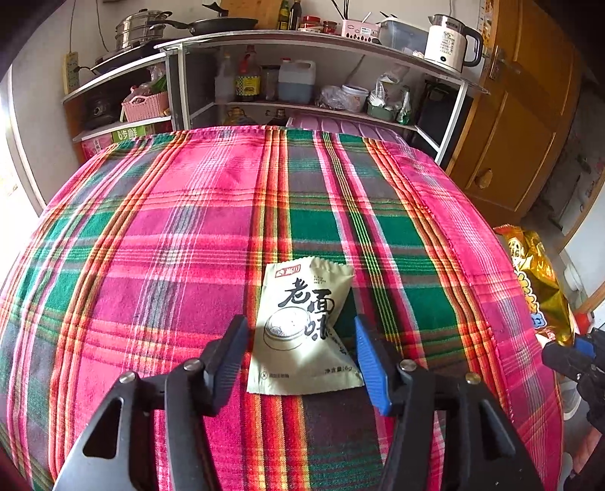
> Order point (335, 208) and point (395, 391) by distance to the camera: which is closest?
point (395, 391)
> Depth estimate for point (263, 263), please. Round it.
That's 15 cm.
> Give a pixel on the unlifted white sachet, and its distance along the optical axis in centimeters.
(302, 328), 11 cm
